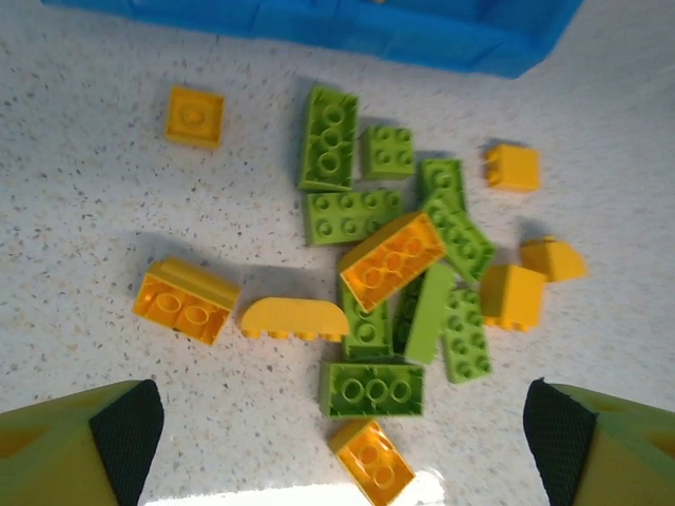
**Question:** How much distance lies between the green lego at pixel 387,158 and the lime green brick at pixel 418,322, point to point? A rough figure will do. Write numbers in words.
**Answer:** four inches

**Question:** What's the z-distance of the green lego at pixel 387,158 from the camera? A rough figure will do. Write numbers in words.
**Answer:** eleven inches

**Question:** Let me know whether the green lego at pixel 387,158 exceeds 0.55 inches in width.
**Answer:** yep

